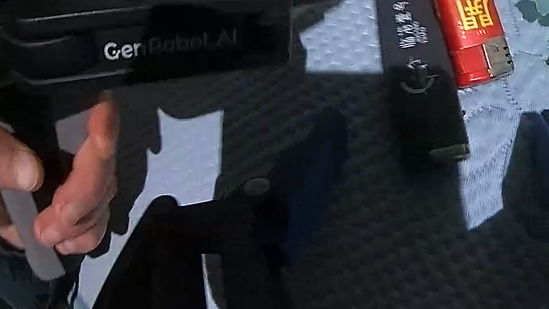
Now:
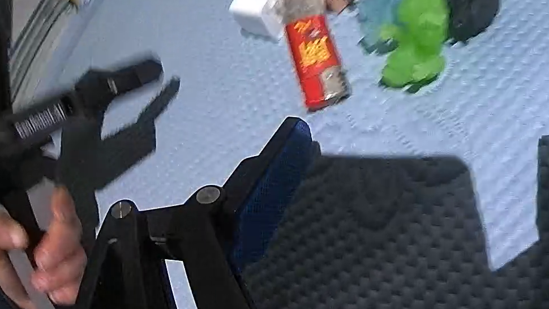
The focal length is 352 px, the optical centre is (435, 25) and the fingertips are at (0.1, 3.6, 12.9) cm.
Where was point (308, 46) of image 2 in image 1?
[467, 5]
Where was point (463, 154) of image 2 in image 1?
out of view
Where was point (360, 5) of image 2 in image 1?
out of view
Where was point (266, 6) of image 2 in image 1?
out of view
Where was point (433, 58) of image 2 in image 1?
out of view
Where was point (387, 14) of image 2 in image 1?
out of view
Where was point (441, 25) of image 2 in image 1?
out of view
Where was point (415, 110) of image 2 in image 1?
out of view
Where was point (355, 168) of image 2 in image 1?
[526, 164]
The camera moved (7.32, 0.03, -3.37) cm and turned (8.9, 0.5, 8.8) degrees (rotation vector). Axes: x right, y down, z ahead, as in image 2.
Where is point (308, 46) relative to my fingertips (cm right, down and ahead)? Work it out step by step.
Same point in image 1: (467, 5)
Lens distortion: small
With the camera's turn undone = (467, 5) rotated by (-8.9, -0.5, -8.8) degrees = (465, 55)
Disparity in x = 465 - 308 = 157 px
Pixels from centre = 465 - 435 = 30 px
Depth = (focal length × move right - pixels from centre × move ahead) / disparity = (352 × 7.32 - 30 × (-3.37)) / 157 = (2576.64 - (-101.1)) / 157 = 2677.74 / 157 = 17.1 cm
Right of the camera ≈ -6.4 cm
Down from the camera ≈ 1.1 cm
From the fingertips = (right, down, depth) - fingertips = (-6.4, 1.1, 17.1) - (0.1, 3.6, 12.9) = (-6.5, -2.5, 4.2) cm
Between the fingers? no
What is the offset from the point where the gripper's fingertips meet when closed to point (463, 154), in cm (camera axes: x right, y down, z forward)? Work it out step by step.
Same point in image 1: out of view, so can't triangulate
Depth by eye ≈ 13.5 cm
Right of the camera ≈ 1.2 cm
Down from the camera ≈ 5.2 cm
From the fingertips = (right, down, depth) - fingertips = (1.2, 5.2, 13.5) - (0.1, 3.6, 12.9) = (1.1, 1.6, 0.6) cm
Between the fingers? maybe
